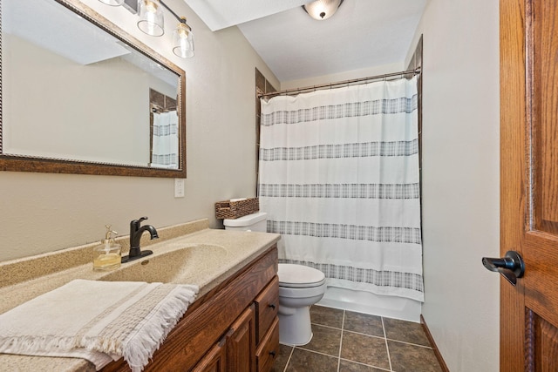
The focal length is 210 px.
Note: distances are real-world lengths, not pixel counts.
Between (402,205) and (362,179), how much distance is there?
38 cm

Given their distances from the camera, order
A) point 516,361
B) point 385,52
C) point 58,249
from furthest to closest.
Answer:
1. point 385,52
2. point 58,249
3. point 516,361

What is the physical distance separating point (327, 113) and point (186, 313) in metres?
1.83

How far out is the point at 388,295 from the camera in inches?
69.8

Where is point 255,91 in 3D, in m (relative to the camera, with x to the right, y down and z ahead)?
(-0.24, -0.97, 2.17)

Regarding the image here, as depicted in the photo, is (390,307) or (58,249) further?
(390,307)

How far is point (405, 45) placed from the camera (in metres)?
2.00

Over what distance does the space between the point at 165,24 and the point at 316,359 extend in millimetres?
2211

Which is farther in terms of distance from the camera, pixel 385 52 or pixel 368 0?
pixel 385 52

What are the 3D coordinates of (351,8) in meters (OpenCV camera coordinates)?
(0.55, -1.35, 1.59)

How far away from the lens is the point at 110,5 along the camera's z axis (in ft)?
2.83

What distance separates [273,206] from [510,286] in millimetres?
1697

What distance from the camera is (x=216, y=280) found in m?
0.70

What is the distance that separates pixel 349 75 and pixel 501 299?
8.13ft

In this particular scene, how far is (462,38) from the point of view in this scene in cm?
102

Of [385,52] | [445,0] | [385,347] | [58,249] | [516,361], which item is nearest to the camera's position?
[516,361]

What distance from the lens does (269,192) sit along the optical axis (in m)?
2.12

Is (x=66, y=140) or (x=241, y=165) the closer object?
(x=66, y=140)

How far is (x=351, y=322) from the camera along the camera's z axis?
1.73 metres

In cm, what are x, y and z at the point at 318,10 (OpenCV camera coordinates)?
(30, -132, 157)

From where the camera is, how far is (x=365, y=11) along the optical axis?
1.62 metres

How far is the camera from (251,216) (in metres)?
1.71

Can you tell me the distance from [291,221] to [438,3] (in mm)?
1875
